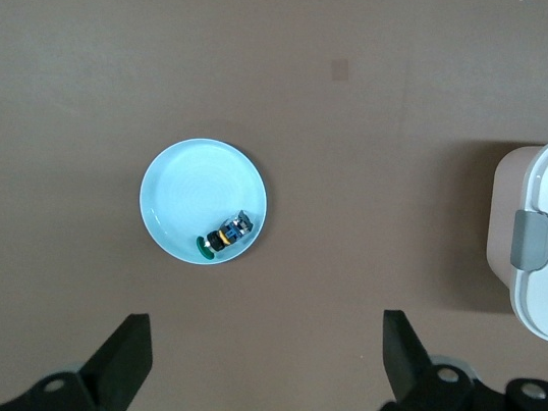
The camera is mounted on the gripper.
Query: Please estimate how far the plate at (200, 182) lies ahead of the gripper tips along its pointing axis. (Unit: meters) Tell me briefly.
Result: Approx. 0.417 m.
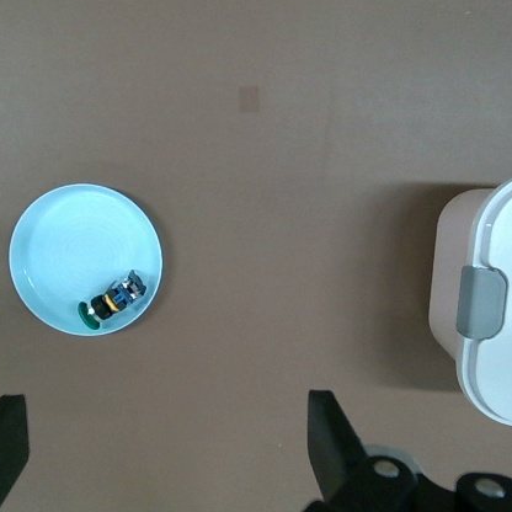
Query: Please estimate how far the plate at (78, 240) lies ahead of the gripper tips along its pointing axis. (Unit: meters) Tell me briefly.
Result: Approx. 0.417 m.
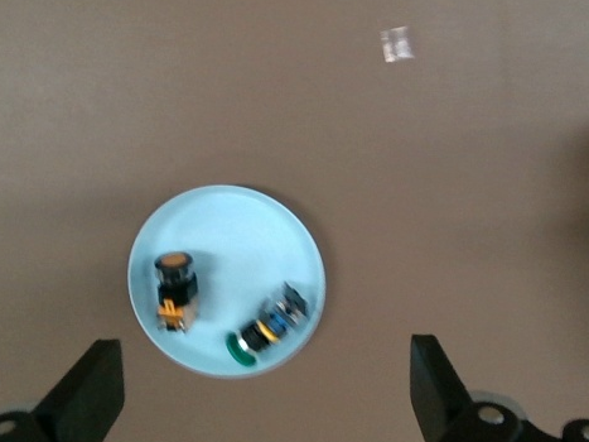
Query: Please estimate how far the plate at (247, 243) lies ahead of the gripper tips along its pointing axis. (Unit: meters) Tell me briefly.
Result: Approx. 0.300 m.
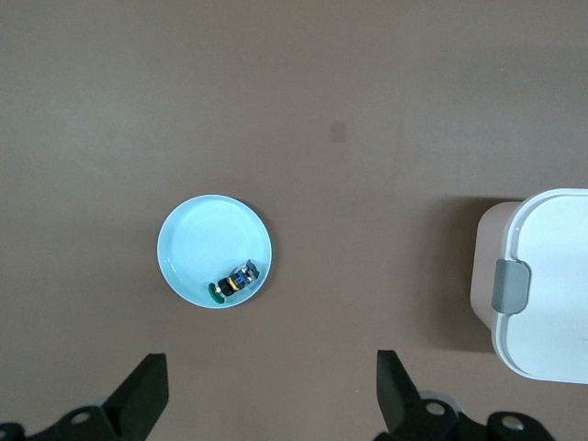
Query: Please estimate how far the plate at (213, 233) lies ahead of the gripper tips along its pointing axis. (Unit: meters) Tell me briefly.
Result: Approx. 0.416 m.
